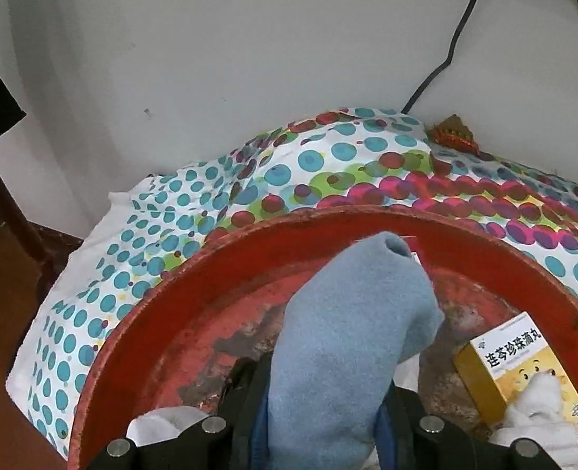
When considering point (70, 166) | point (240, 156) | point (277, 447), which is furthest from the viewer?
point (70, 166)

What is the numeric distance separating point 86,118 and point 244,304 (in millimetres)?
677

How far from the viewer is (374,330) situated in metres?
0.09

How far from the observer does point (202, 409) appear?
16.4 cm

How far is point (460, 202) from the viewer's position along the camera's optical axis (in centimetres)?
28.2

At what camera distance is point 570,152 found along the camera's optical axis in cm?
29.6

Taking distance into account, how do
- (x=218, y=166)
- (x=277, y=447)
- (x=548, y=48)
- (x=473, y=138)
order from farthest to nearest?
(x=218, y=166), (x=473, y=138), (x=548, y=48), (x=277, y=447)

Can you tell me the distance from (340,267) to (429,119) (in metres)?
0.35

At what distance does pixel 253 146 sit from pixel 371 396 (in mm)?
440

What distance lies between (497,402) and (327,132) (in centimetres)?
29.0

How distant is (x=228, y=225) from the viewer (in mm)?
276

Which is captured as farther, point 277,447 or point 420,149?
point 420,149

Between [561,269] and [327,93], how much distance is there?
348mm

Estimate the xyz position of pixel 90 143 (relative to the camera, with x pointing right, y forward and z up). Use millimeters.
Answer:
(-489, 667, 239)

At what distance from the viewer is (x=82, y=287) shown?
1.383ft

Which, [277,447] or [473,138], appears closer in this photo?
[277,447]

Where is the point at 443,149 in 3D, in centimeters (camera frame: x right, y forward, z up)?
(18.3, 35.4, 10.9)

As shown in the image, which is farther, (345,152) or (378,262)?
(345,152)

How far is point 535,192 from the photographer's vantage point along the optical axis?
0.29 m

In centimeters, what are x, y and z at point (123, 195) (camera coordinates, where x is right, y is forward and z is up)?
(-31.4, 55.9, 8.4)

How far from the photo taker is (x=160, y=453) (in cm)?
6.5

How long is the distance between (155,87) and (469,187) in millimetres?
514

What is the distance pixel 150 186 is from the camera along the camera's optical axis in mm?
594
